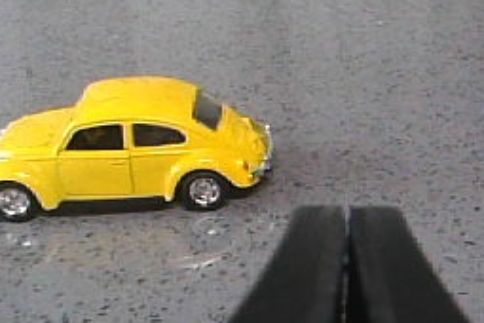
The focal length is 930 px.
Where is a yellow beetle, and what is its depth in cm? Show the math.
Position in the image: (137, 135)
Opposite edges: (115, 78), (122, 198)
Size in pixels = sqrt((122 - 115)^2 + (198 - 78)^2) = 120 px
True size ≈ 4.5 cm
Depth = focal length * true size / size in pixels = 930 * 4.5 / 120 = 34.9 cm
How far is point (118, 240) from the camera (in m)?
0.330
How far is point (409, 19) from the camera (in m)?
0.506
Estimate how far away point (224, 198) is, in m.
0.347
